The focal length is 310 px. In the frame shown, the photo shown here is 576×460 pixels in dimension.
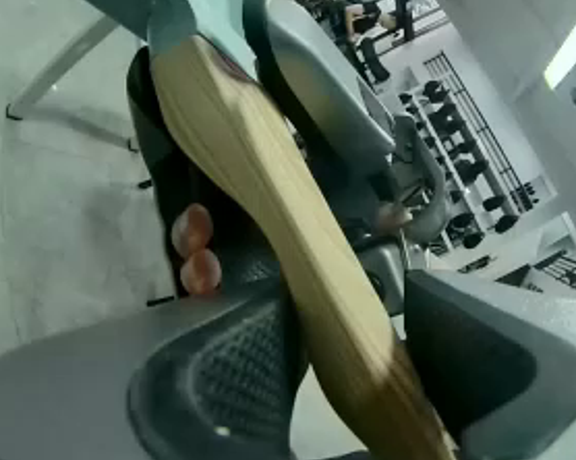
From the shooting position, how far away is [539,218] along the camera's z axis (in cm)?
326.9

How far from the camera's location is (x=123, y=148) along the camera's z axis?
1.218 metres

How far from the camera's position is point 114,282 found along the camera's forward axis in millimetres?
1043

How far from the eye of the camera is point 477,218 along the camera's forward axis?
10.232 feet

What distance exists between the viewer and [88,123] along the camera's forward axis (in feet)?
3.536

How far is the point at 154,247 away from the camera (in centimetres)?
124.6

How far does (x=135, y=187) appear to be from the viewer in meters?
1.236

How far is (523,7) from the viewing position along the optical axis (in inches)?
80.48

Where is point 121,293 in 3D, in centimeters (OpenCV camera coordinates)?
(-54.6, 22.8, 105.5)

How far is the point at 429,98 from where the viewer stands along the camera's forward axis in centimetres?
316.1
